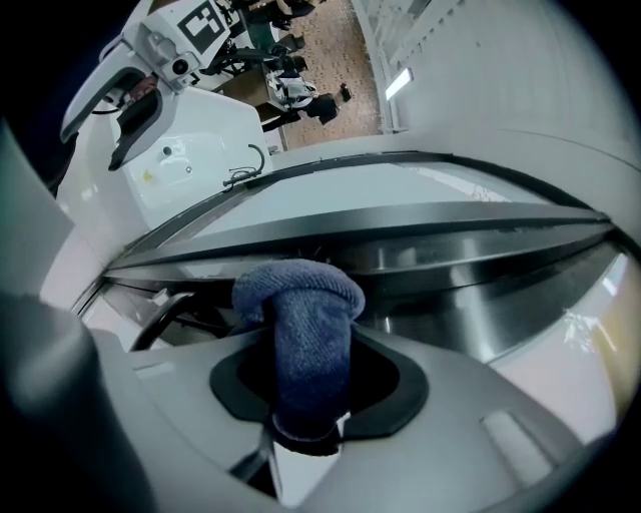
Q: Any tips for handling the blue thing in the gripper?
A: Grip it firmly around the middle so it doesn't unroll.
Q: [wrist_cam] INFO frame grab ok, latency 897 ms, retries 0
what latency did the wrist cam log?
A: 897 ms
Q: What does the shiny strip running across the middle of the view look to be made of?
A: Metal, by the look of it
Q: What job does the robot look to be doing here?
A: It seems to be holding a rolled-up piece of fabric near a sink, perhaps to wipe something down.
Q: Please report the distance between the lens and the cloth located at (301, 322). [centimetres] Round it.
A: 8
